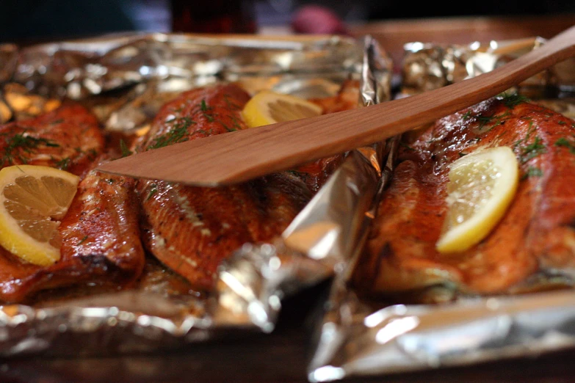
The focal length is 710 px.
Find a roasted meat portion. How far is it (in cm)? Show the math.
Pixel: (215, 209)
Endpoints: (208, 288), (222, 84)
Size in pixels = sqrt((222 - 208)^2 + (288 - 84)^2) = 204 px
Physical size ≈ 10.9 cm
Distance = focal length * physical size / size in pixels = 710 * 10.9 / 204 = 37.9 cm
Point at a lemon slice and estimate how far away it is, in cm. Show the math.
Pixel: (477, 197)
Endpoints: (449, 252), (504, 146)
Size in pixels = sqrt((504 - 449)^2 + (252 - 146)^2) = 119 px
Physical size ≈ 6.0 cm
Distance = focal length * physical size / size in pixels = 710 * 6.0 / 119 = 35.8 cm
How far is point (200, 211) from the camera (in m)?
0.374
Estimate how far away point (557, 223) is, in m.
0.324
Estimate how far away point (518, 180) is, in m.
0.358
